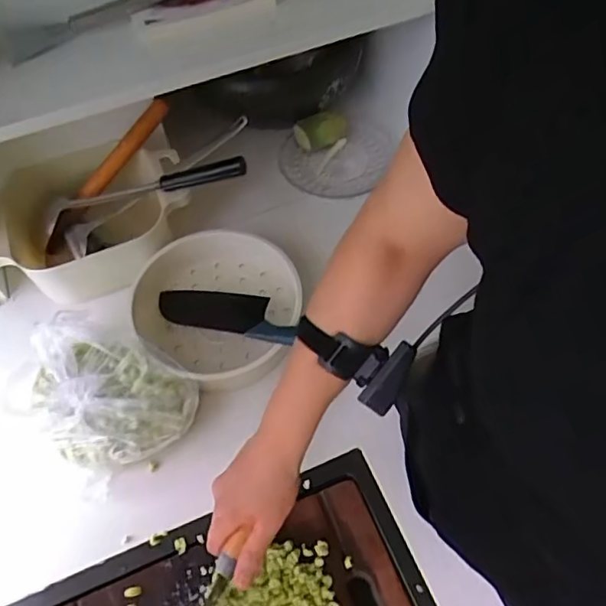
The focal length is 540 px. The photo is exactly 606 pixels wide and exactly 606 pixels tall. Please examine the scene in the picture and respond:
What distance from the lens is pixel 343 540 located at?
1.963 feet

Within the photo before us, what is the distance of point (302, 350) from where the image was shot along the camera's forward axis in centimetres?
49.4

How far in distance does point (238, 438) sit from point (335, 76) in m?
0.595

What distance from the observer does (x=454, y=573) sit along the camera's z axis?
0.597 metres

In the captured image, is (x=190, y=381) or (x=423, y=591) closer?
(x=423, y=591)

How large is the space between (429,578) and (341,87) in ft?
2.416

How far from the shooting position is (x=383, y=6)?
67.1 cm

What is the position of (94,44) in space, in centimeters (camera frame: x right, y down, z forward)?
(-24.4, -30.2, 63.4)

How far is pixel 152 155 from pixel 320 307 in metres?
0.479

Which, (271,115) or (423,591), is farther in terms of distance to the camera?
(271,115)

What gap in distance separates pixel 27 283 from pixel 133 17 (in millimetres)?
386

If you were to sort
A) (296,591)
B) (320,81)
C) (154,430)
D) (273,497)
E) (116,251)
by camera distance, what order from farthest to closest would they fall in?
(320,81) → (116,251) → (154,430) → (296,591) → (273,497)

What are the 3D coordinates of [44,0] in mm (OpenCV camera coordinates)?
(-312, -366, 656)

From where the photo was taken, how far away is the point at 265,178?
0.885 meters

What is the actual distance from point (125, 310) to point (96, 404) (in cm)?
23.0

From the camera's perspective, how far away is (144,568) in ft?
1.947

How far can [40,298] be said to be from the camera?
0.798 metres

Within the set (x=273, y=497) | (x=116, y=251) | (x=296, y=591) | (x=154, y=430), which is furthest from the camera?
(x=116, y=251)

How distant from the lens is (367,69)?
891 millimetres

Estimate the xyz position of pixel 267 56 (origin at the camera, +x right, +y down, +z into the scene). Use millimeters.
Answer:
(-44, -304, 668)

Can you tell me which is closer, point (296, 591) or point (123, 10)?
point (296, 591)

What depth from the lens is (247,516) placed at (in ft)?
1.622

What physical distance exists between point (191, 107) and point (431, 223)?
53.1cm
